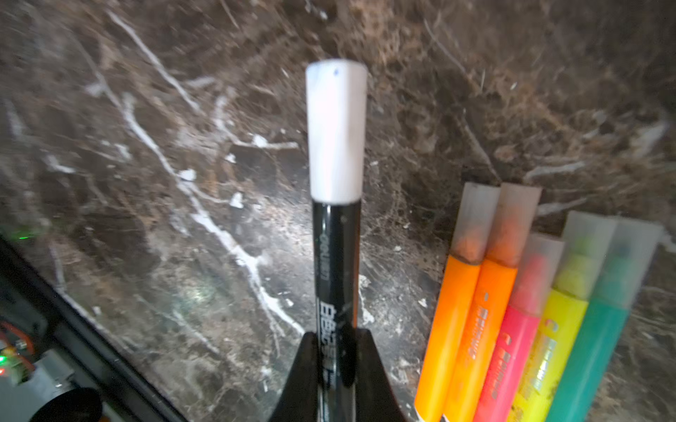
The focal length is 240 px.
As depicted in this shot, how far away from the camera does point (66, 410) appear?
19.9cm

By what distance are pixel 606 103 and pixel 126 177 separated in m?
0.277

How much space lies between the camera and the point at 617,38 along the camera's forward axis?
9.7 centimetres

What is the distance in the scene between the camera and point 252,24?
0.424ft

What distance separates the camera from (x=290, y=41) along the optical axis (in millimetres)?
126

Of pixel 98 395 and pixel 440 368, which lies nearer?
pixel 440 368

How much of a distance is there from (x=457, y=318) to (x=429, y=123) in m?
0.094

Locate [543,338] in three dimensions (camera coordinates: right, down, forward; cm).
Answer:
(10.1, 5.9, 11.5)

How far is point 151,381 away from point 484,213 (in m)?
0.291

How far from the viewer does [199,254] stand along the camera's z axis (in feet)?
0.554

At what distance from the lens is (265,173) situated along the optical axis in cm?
14.5

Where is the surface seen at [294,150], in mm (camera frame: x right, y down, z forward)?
(-24, -32, 137)

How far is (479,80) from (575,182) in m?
0.063

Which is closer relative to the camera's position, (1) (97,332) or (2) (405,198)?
(2) (405,198)

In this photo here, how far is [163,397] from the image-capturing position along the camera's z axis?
0.212 meters

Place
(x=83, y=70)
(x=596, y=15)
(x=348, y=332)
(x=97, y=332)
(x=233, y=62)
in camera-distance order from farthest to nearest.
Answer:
(x=97, y=332) → (x=83, y=70) → (x=233, y=62) → (x=596, y=15) → (x=348, y=332)

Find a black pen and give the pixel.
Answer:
[336, 262]

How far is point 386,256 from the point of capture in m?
0.137
